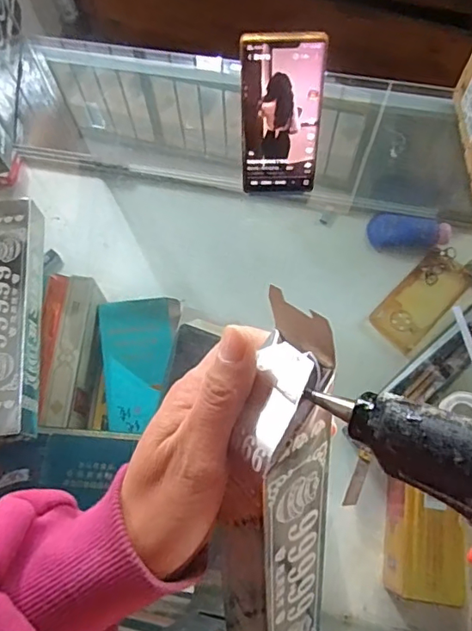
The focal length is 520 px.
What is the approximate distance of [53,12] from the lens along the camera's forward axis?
1.433 metres

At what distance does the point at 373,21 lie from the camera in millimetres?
1312

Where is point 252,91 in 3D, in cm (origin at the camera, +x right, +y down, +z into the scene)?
(1.5, -20.0, 45.5)

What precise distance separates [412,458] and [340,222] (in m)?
0.634

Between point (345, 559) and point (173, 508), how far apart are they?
1.648 ft

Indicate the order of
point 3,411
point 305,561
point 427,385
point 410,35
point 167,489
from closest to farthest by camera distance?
point 167,489, point 305,561, point 3,411, point 427,385, point 410,35

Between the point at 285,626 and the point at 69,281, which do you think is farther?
the point at 69,281

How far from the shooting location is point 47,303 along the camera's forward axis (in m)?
0.642

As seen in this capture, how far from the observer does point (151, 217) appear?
78.0 cm

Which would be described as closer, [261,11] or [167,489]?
[167,489]

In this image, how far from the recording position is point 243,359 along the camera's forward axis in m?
0.212

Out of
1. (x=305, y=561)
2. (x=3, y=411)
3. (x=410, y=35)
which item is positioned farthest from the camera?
(x=410, y=35)

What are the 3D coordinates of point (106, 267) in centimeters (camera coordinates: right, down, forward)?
(-19.4, -7.2, 76.2)

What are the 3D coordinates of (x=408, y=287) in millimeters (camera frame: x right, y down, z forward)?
(248, -40, 743)

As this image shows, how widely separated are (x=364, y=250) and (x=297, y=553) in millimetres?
579

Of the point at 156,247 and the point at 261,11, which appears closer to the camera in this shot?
the point at 156,247

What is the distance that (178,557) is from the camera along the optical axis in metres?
0.215

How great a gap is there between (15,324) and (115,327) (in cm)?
22.7

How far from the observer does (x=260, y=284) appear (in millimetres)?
773

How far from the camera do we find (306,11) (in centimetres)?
132.7

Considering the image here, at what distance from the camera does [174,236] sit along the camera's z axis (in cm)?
77.4

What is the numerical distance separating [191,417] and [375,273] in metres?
0.598

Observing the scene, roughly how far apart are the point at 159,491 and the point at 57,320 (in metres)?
0.475
